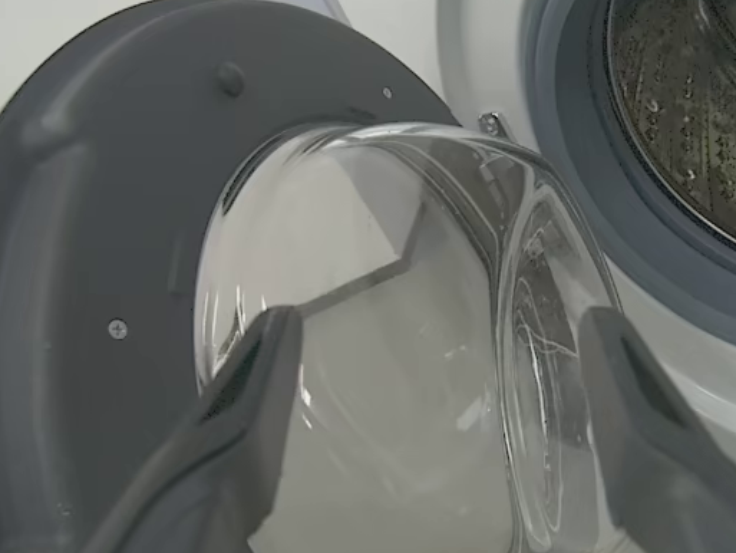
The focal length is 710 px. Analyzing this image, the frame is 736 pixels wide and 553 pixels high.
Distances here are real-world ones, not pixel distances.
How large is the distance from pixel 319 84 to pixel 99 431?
0.183 meters

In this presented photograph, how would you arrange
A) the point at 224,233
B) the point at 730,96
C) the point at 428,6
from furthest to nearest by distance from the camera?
the point at 730,96, the point at 428,6, the point at 224,233

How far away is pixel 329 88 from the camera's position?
34.0 cm

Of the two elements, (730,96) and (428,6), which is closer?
(428,6)

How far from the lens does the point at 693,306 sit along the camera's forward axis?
473 mm

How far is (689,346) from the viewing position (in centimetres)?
51.2

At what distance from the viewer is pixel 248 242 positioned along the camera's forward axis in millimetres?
282

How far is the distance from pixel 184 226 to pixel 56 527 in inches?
4.30

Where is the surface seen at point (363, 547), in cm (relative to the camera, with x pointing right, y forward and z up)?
(-0.2, 29.0, -10.7)

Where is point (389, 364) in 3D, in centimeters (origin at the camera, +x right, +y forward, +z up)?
(0.9, 29.4, -3.6)

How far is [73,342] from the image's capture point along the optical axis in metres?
0.240

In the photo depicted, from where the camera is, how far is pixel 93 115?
257 millimetres

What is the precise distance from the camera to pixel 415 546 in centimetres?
29.8

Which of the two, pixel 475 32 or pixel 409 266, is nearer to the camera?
pixel 409 266

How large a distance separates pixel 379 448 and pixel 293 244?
0.089 meters

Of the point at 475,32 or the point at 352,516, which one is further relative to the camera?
the point at 475,32

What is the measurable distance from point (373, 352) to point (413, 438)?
4.0 centimetres

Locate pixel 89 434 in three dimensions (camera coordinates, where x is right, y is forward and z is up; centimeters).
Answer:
(-9.0, 23.9, -5.1)

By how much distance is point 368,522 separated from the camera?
28.9 centimetres

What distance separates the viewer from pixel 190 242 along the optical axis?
0.899 feet

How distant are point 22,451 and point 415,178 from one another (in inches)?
6.96

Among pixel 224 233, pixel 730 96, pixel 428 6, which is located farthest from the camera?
pixel 730 96

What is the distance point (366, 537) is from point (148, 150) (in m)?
0.174
